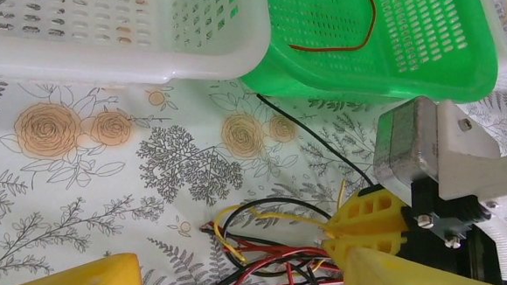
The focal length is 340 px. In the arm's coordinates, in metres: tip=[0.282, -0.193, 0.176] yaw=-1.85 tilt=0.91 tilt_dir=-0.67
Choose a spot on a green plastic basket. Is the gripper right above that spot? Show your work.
Green plastic basket: at (430, 48)
Spot straight below the gripper: (140, 272)
Gap right in the image ≈ 0.268 m
Gap up in the image ≈ 0.215 m
Image right, in the arm's axes = (cos(yaw), sin(yaw)) = (cos(-1.85), sin(-1.85)) = (-0.276, -0.961)
Image up, in the arm's axes = (-sin(yaw), cos(yaw)) = (0.961, -0.276)
Move = gap right × image right + gap up × image up = 0.268 × (-0.276, -0.961) + 0.215 × (0.961, -0.276) = (0.133, -0.317) m
Target = tip + move = (0.282, -0.193) + (0.133, -0.317) = (0.415, -0.510) m
Length of the move = √(0.133² + (-0.317)²) = 0.344 m
Lined up (within 0.02 m)? 0.344 ≥ 0.02, so no
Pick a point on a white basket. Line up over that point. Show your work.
White basket: at (106, 7)
Spot straight below the gripper: (140, 272)
Gap right in the image ≈ -0.046 m
Gap up in the image ≈ 0.198 m
Image right, in the arm's axes = (cos(yaw), sin(yaw)) = (cos(-1.85), sin(-1.85)) = (-0.276, -0.961)
Image up, in the arm's axes = (-sin(yaw), cos(yaw)) = (0.961, -0.276)
Move = gap right × image right + gap up × image up = -0.046 × (-0.276, -0.961) + 0.198 × (0.961, -0.276) = (0.203, -0.010) m
Target = tip + move = (0.282, -0.193) + (0.203, -0.010) = (0.485, -0.203) m
Length of the move = √(0.203² + (-0.010)²) = 0.203 m
Lined up to begin with (within 0.02 m)? 0.203 ≥ 0.02, so no
